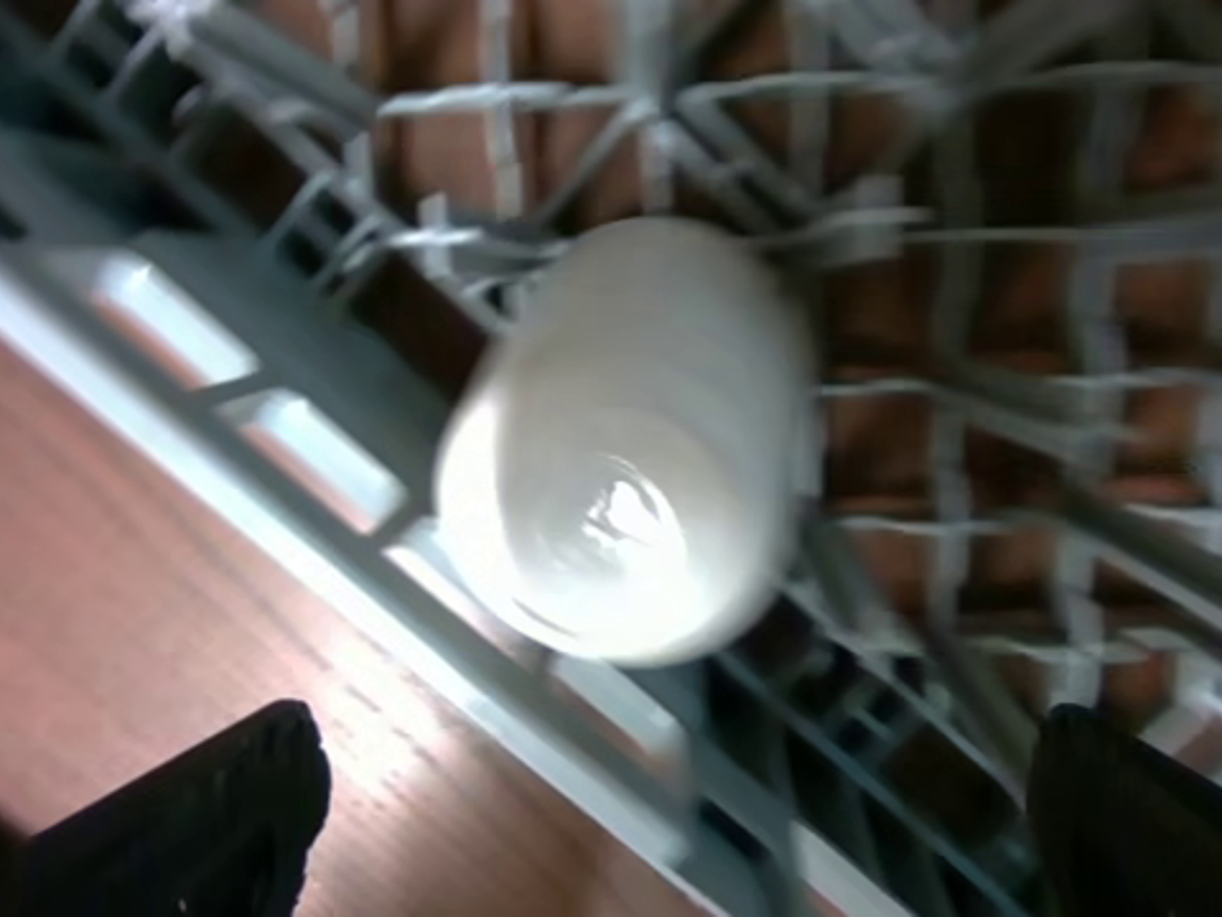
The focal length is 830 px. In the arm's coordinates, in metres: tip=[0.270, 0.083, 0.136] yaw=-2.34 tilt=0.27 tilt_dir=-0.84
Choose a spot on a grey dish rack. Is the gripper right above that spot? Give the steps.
Grey dish rack: at (34, 131)
Going straight down, the gripper lands at: (654, 610)
Gap right in the image ≈ -0.136 m
Gap up in the image ≈ 0.087 m
Image right, in the arm's axes = (cos(yaw), sin(yaw)) = (cos(-2.34), sin(-2.34)) = (-0.696, -0.718)
Image up, in the arm's axes = (-sin(yaw), cos(yaw)) = (0.718, -0.696)
Move = gap right × image right + gap up × image up = -0.136 × (-0.696, -0.718) + 0.087 × (0.718, -0.696) = (0.157, 0.037) m
Goal = tip + move = (0.270, 0.083) + (0.157, 0.037) = (0.427, 0.120) m
Length of the move = √(0.157² + 0.037²) = 0.161 m
Lined up (within 0.02 m)? 0.161 ≥ 0.02, so no
